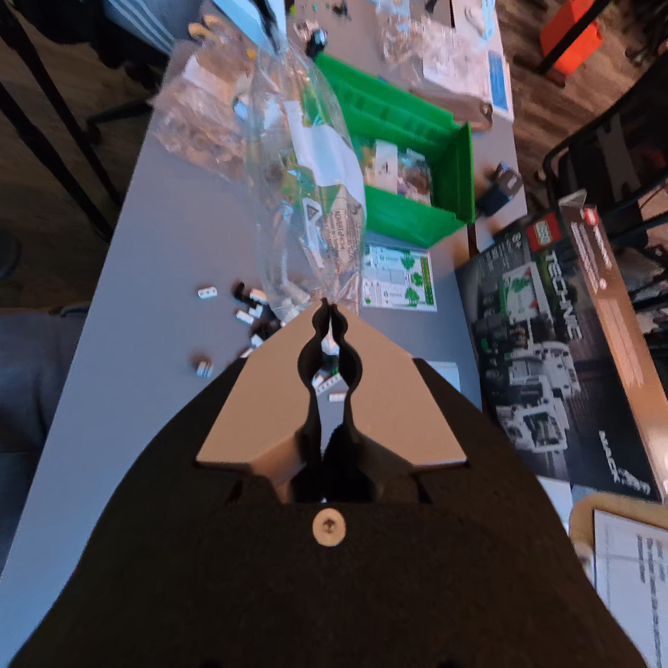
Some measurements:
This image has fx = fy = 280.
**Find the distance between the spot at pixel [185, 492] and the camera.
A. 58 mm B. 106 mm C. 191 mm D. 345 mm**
A

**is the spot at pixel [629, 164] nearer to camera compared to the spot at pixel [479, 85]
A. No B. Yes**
A

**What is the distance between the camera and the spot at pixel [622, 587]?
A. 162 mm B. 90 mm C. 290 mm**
C

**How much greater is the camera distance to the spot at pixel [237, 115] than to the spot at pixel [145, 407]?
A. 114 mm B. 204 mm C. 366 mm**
A

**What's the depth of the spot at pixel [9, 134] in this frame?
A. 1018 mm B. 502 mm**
A

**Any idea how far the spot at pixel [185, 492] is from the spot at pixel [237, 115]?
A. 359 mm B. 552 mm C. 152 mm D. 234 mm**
B

